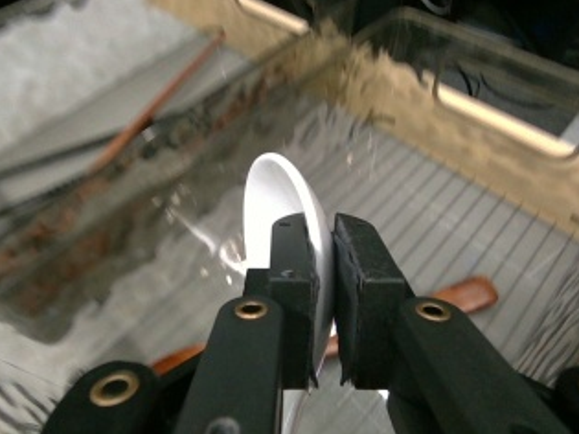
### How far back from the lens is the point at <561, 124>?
approximately 20.7 centimeters

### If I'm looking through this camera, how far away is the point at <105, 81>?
approximately 30.7 centimeters

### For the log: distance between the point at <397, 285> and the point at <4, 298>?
approximately 13.4 centimeters

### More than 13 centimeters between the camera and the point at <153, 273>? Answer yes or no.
yes

